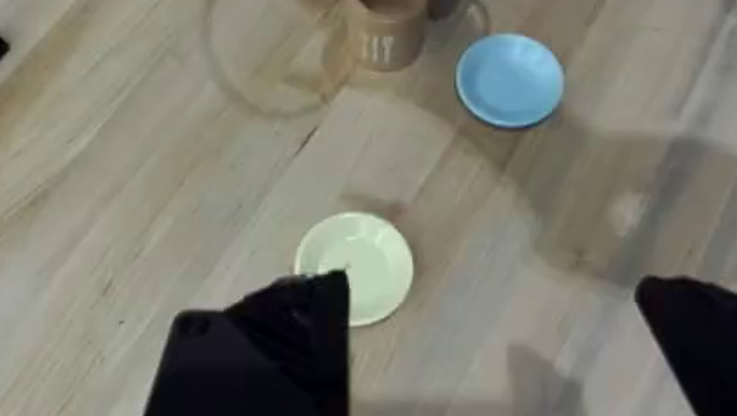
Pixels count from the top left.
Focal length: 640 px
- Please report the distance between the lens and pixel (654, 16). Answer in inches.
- 20 in
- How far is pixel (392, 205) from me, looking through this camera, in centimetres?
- 45 cm
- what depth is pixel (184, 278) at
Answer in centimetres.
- 43 cm
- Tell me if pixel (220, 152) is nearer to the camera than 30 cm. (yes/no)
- no
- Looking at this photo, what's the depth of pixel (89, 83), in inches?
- 19 in
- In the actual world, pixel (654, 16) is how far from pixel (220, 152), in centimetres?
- 35 cm
